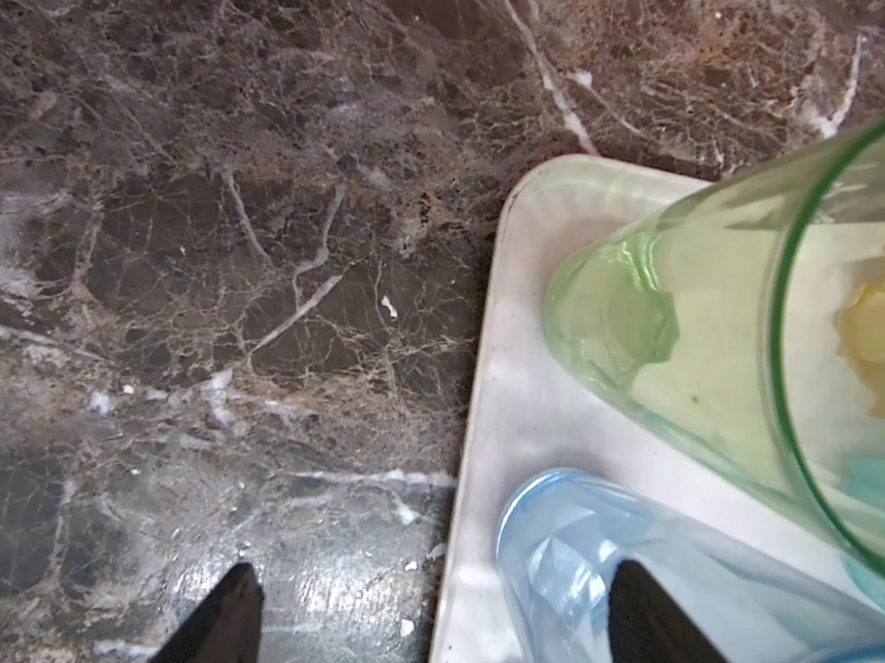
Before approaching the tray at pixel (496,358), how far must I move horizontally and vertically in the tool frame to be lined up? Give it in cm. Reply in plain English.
Go 3.0 centimetres to the right and 4.1 centimetres down.

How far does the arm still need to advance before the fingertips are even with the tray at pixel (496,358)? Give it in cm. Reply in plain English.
About 12.7 centimetres.

